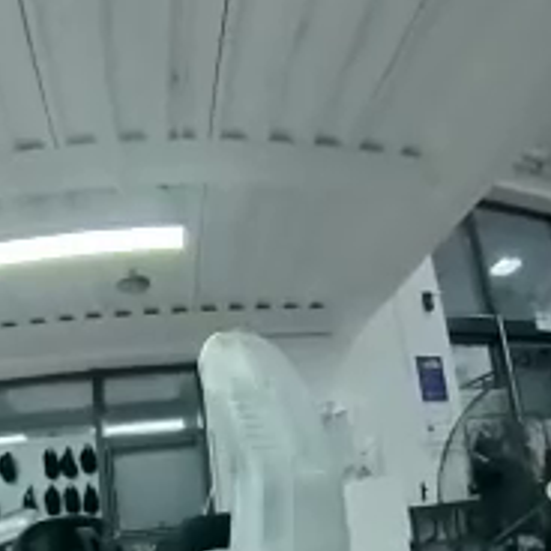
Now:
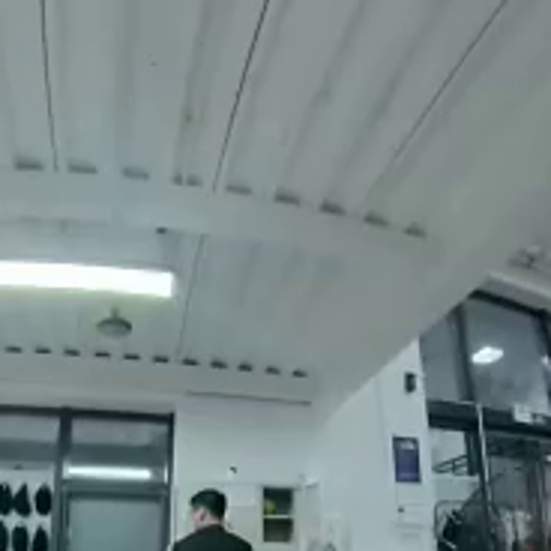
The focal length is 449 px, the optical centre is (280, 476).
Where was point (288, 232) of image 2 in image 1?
[287, 170]
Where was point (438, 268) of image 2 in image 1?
[437, 186]
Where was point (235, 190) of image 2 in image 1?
[230, 137]
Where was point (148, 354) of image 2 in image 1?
[167, 307]
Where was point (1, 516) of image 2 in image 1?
[51, 481]
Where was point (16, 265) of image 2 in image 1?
[33, 241]
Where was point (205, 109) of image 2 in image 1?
[189, 66]
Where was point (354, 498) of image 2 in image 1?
[384, 421]
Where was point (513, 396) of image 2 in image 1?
[535, 306]
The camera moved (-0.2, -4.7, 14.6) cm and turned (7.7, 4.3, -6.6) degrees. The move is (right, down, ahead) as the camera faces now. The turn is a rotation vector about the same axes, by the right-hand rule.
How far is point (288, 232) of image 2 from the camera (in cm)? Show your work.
Same point in image 1: (287, 170)
Lens distortion: too large to triangulate
Depth: about 194.4 cm
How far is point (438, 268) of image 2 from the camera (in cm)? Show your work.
Same point in image 1: (437, 186)
Lens distortion: too large to triangulate
Depth: about 214.9 cm
